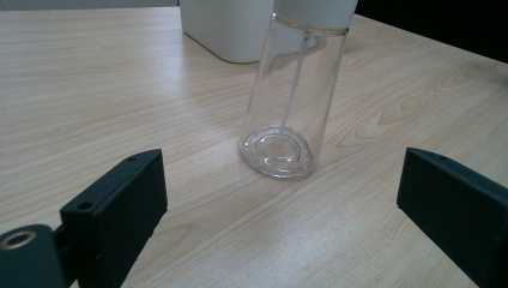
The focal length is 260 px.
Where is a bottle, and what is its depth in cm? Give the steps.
Location: (284, 124)
Edge pixels: (256, 74), (333, 93)
Apparent span = sqrt((333 - 256)^2 + (93 - 74)^2) = 79 px
True span: about 5.0 cm
Distance from the camera = focal length * true span / apparent span = 260 * 5.0 / 79 = 16.5 cm
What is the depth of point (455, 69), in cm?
44.1
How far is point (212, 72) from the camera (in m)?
0.311
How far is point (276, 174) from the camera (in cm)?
18.7
